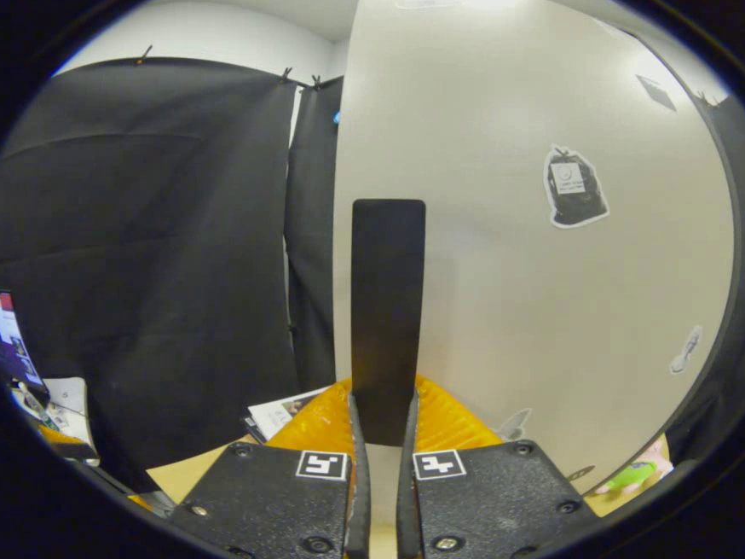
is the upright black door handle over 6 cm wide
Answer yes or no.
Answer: No
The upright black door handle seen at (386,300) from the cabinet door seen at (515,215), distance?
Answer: 8.6 cm
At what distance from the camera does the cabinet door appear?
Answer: 13.2 cm
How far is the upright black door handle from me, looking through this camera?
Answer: 11.5 cm
